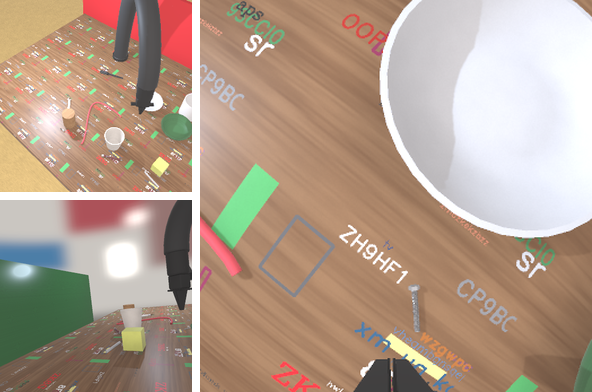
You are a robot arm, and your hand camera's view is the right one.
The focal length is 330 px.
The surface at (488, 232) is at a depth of 15.7 centimetres.
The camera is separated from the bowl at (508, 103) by 15.3 centimetres.
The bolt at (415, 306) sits 15.2 centimetres from the camera.
